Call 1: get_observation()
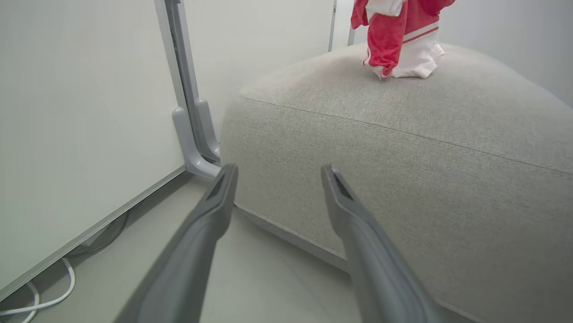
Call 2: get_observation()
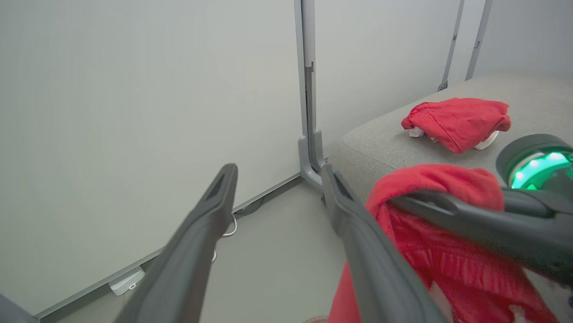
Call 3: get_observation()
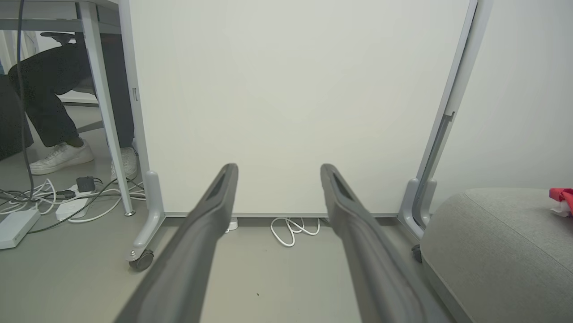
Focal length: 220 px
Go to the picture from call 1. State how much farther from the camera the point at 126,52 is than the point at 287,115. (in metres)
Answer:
0.10 metres
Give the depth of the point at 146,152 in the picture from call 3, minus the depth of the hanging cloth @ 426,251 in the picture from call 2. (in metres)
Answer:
0.61 metres
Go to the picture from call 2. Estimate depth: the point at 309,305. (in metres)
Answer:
0.56 metres
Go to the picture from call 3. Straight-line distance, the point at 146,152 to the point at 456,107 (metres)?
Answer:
1.06 metres
